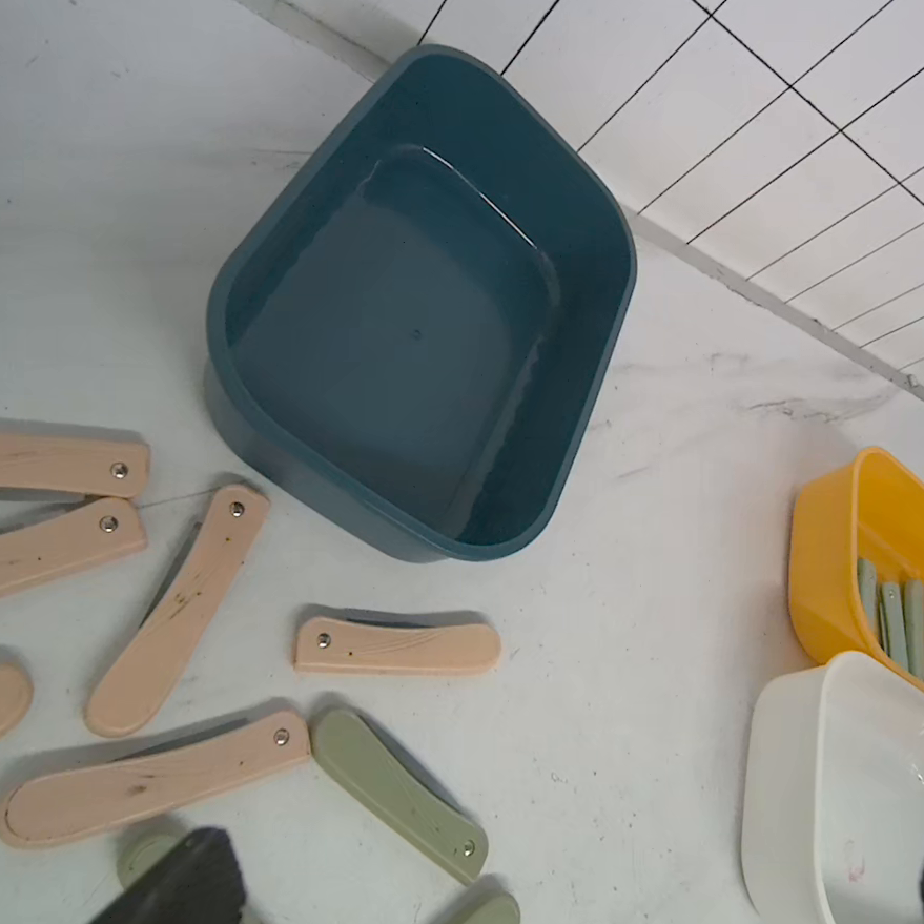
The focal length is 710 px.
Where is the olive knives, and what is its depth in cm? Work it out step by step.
Location: (398, 797)
Edges: (311, 712), (482, 869)
Apparent span = sqrt((482 - 311)^2 + (869 - 712)^2) = 232 px
Actual span: about 10.3 cm
Distance from the camera = focal length * actual span / apparent span = 710 * 10.3 / 232 = 31.5 cm
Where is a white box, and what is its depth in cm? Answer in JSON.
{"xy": [874, 807], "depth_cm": 51.2}
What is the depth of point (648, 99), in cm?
47.7
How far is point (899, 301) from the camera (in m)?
0.68
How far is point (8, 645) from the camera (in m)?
0.24
